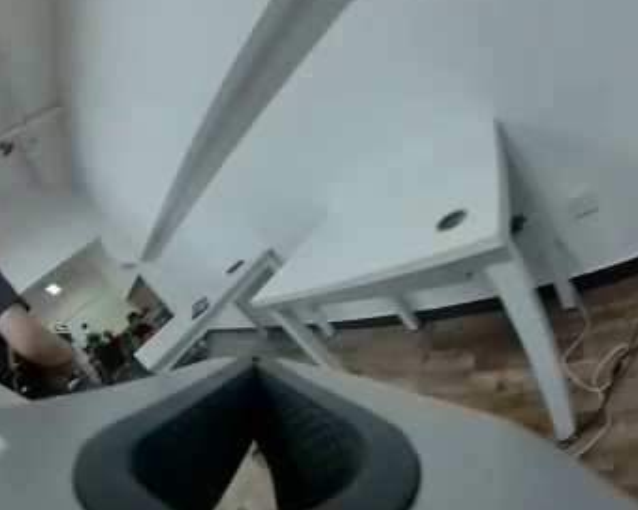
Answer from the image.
nearer item, the white table located at (441, 228) vs point (140, 198) = The white table located at (441, 228)
point (217, 160) camera distance = 145.2 cm
farther item, point (458, 51) vs point (61, 138) = Point (61, 138)
